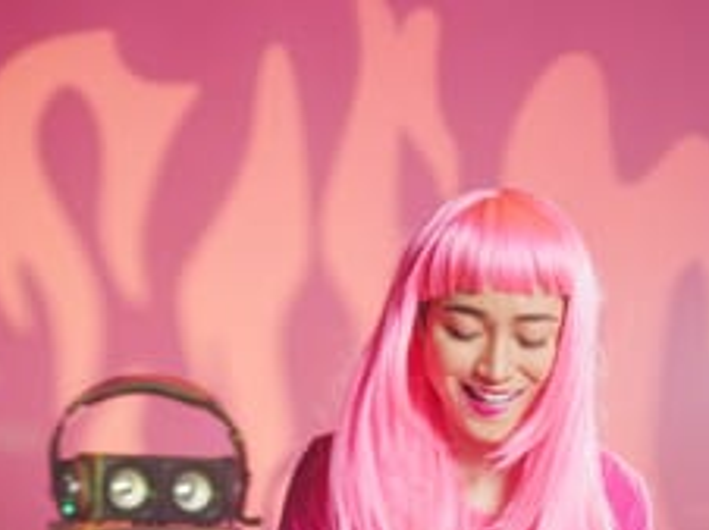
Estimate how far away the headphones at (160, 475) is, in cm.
398.8
